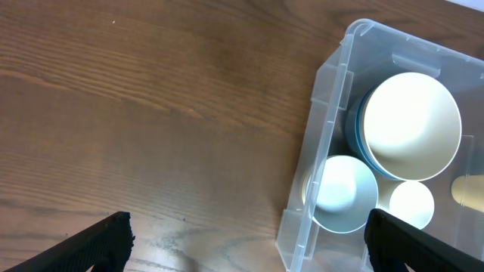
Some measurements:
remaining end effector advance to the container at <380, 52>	0.337 metres
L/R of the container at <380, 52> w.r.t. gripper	right
